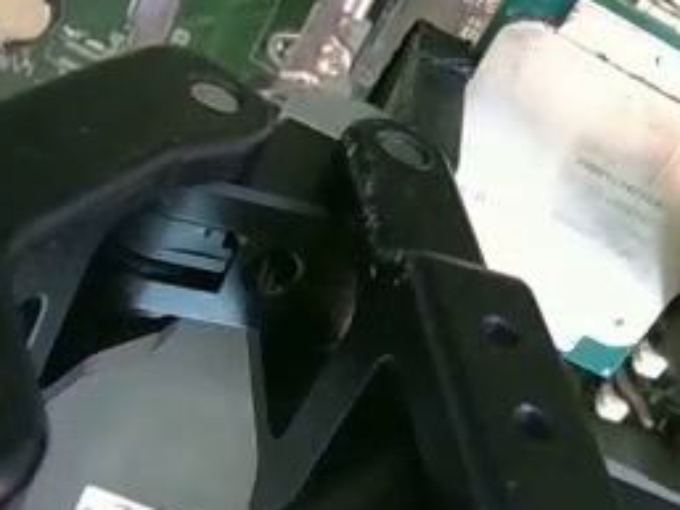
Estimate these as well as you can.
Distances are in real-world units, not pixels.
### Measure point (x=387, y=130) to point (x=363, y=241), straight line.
0.9 inches.

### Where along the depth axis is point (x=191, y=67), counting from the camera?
4.5 inches.

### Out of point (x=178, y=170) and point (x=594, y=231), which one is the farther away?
Point (x=594, y=231).

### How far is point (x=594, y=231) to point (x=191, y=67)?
2.5 inches.

